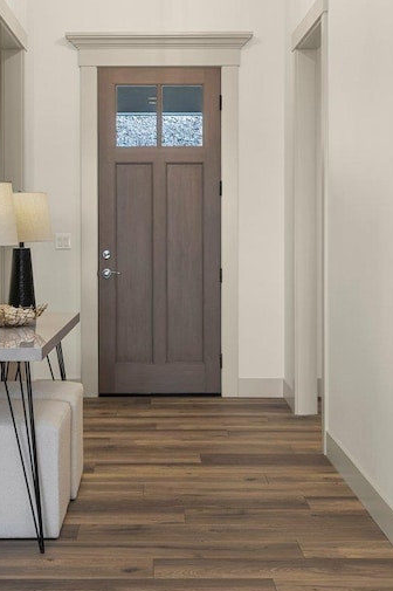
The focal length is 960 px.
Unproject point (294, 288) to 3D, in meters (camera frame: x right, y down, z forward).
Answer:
(0.62, -0.05, 6.18)

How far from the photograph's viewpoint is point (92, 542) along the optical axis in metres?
3.72

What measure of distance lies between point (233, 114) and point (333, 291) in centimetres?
221

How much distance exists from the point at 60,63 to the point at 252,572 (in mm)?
4181

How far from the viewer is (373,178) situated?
400 centimetres

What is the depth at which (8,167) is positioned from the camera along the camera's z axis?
5.89m

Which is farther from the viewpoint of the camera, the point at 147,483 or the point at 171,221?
the point at 171,221

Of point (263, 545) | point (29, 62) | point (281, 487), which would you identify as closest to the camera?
point (263, 545)

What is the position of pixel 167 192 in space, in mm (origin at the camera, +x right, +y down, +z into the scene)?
(-200, -718, 6646)

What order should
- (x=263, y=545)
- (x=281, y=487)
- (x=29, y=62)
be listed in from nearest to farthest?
(x=263, y=545)
(x=281, y=487)
(x=29, y=62)

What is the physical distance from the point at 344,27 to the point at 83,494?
97.4 inches

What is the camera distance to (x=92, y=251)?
663cm

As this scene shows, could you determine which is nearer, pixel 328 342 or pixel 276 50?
pixel 328 342

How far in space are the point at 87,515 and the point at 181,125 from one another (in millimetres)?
3361

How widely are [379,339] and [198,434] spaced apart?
1.89m

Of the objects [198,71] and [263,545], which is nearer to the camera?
[263,545]

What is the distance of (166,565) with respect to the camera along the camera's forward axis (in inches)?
137

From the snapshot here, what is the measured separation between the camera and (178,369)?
674cm

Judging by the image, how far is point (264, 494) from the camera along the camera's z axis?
4.38m

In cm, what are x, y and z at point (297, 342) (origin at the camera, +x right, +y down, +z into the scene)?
(63, 29, 608)

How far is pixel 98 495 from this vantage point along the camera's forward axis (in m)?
4.33

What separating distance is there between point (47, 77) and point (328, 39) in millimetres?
2389

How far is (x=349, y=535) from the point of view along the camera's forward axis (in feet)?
12.6
